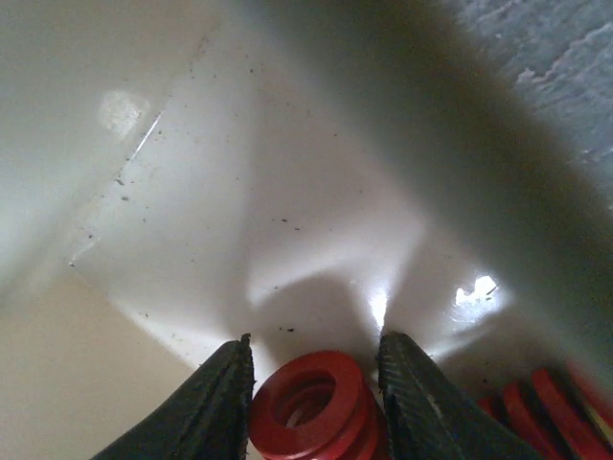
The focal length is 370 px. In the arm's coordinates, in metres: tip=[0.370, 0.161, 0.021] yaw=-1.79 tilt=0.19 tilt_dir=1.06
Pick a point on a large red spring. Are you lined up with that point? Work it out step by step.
Large red spring: pixel (552, 414)
Spot straight below the gripper: (307, 356)
Offset right in the image ≈ 0.057 m
Offset up in the image ≈ -0.005 m
Image right, in the arm's axes = (cos(yaw), sin(yaw)) = (cos(-1.79), sin(-1.79)) = (-0.217, -0.976)
Image up, in the arm's axes = (-sin(yaw), cos(yaw)) = (0.976, -0.217)
Move = offset right × image right + offset up × image up = 0.057 × (-0.217, -0.976) + (-0.005) × (0.976, -0.217) = (-0.017, -0.055) m
New position = tip + move = (0.370, 0.161) + (-0.017, -0.055) = (0.353, 0.106) m
Length of the move = √((-0.017)² + (-0.055)²) = 0.058 m
Lined up (within 0.02 m)? 0.058 ≥ 0.02, so no
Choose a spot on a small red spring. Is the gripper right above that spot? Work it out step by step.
Small red spring: pixel (327, 387)
Spot straight below the gripper: (307, 356)
Offset right in the image ≈ 0.005 m
Offset up in the image ≈ -0.009 m
Image right, in the arm's axes = (cos(yaw), sin(yaw)) = (cos(-1.79), sin(-1.79)) = (-0.217, -0.976)
Image up, in the arm's axes = (-sin(yaw), cos(yaw)) = (0.976, -0.217)
Move = offset right × image right + offset up × image up = 0.005 × (-0.217, -0.976) + (-0.009) × (0.976, -0.217) = (-0.010, -0.003) m
New position = tip + move = (0.370, 0.161) + (-0.010, -0.003) = (0.360, 0.158) m
Length of the move = √((-0.010)² + (-0.003)²) = 0.010 m
Lined up (within 0.02 m)? 0.010 < 0.02, so yes
